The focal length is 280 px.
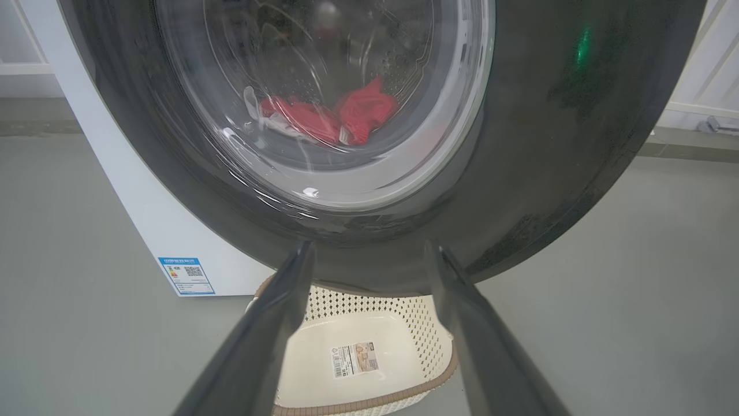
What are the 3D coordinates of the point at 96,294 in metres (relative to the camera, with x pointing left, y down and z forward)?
(0.548, 0.142, 0.548)

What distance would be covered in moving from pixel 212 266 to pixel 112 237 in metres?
0.38

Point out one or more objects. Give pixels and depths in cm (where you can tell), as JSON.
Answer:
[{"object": "door", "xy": [549, 144]}, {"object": "clothes", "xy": [358, 112], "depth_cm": 41.9}]

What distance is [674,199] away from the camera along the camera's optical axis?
1.02m

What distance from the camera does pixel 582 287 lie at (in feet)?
2.21

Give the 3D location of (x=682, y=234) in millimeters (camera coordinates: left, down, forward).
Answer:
(-1001, 32, 859)

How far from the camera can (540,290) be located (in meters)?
0.66

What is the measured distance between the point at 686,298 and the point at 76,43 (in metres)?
1.18

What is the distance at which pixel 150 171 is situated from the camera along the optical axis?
0.33m

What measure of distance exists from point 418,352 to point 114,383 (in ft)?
1.65

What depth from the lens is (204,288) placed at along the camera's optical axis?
0.53 metres

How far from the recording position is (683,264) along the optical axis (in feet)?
2.46

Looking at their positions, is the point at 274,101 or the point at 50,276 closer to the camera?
the point at 274,101

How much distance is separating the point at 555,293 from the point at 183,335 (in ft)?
2.58

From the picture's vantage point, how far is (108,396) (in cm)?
42.2

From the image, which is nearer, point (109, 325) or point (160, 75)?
point (160, 75)

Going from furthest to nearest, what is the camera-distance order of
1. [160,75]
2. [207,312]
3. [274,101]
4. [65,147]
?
[65,147]
[207,312]
[274,101]
[160,75]

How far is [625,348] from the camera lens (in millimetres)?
556
